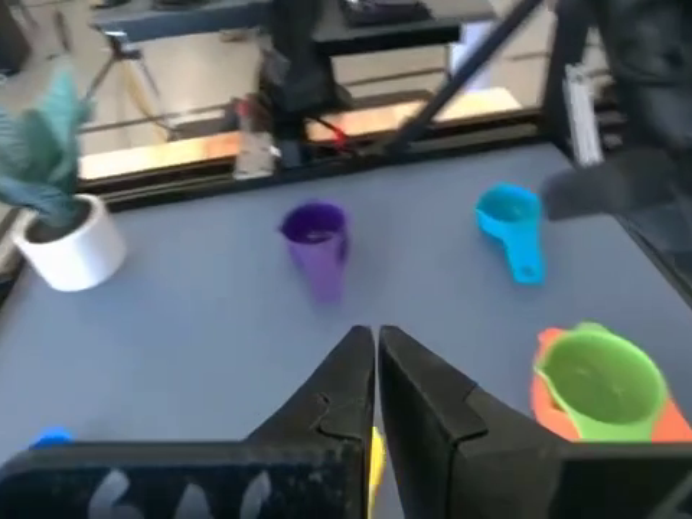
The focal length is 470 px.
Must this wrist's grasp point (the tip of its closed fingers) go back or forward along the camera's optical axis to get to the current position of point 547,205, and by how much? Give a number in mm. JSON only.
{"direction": "forward", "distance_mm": 168}

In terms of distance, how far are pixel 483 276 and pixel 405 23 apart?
60.4 cm

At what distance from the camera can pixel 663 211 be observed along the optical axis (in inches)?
10.96

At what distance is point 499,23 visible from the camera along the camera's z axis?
0.536 meters

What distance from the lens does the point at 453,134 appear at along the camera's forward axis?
66.9cm

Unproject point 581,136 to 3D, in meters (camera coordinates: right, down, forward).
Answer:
(0.288, -0.151, 0.578)

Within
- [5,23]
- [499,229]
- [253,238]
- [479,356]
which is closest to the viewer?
[479,356]

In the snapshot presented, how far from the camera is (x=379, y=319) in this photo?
1.518 ft

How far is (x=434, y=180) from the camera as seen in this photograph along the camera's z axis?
24.16 inches

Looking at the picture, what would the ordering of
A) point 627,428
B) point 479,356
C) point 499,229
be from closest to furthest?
point 627,428 < point 479,356 < point 499,229

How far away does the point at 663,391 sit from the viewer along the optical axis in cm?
30.1

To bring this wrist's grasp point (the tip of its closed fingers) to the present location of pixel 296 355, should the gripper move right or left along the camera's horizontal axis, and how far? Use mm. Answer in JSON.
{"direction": "left", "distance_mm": 55}

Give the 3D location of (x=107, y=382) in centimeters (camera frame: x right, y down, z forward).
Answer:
(-23.3, 12.0, 44.6)

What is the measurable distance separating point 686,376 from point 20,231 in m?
0.679

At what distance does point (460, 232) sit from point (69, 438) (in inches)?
17.14

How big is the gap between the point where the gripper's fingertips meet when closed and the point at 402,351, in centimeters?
2.0

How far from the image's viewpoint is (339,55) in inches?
35.68

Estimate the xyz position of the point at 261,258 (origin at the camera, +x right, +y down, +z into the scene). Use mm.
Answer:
(-99, -1, 547)

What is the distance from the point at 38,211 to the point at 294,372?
1.105 feet

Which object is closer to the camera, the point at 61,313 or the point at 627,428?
the point at 627,428

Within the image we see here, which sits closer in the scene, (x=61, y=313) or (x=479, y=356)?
(x=479, y=356)

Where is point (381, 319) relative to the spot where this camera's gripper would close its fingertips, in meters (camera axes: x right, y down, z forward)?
(0.028, 0.039, 0.353)

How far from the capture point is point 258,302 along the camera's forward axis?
498 mm

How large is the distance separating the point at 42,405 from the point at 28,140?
0.256 m

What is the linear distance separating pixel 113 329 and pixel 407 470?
1.620ft

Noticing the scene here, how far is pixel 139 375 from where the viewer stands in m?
0.447

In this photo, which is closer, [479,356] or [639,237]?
[479,356]
